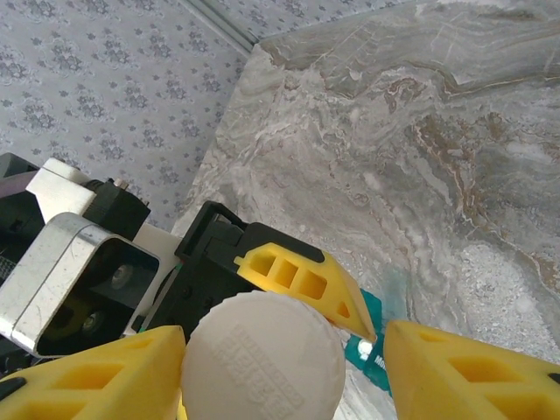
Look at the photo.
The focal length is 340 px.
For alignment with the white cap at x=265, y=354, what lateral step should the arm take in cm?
0.5 cm left to line up with the white cap at x=265, y=354.
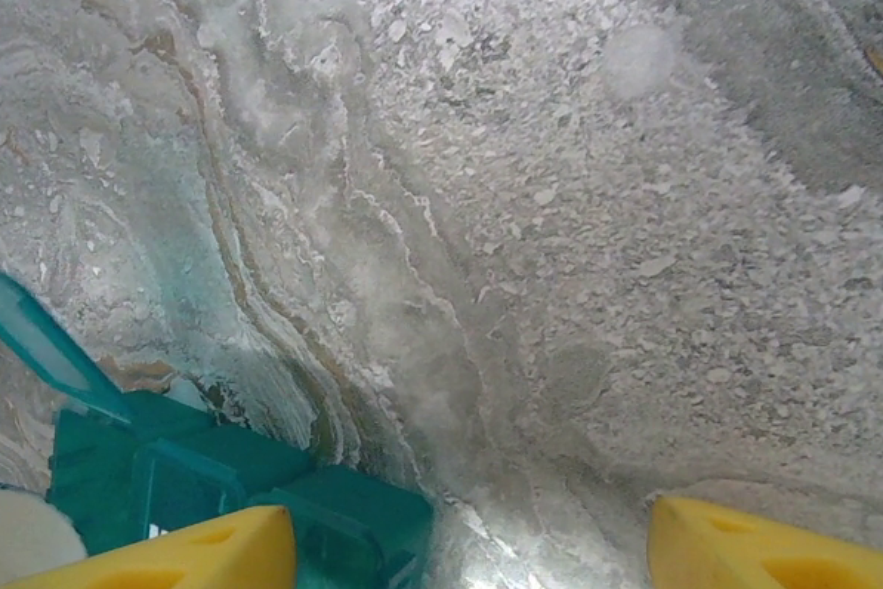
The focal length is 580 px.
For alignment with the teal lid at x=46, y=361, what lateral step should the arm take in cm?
8.0 cm left to line up with the teal lid at x=46, y=361.
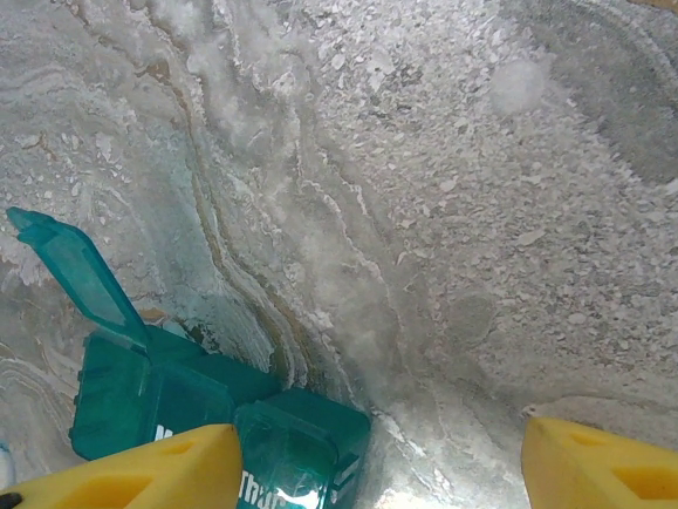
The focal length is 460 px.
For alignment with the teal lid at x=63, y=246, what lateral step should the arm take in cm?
7.0 cm left to line up with the teal lid at x=63, y=246.
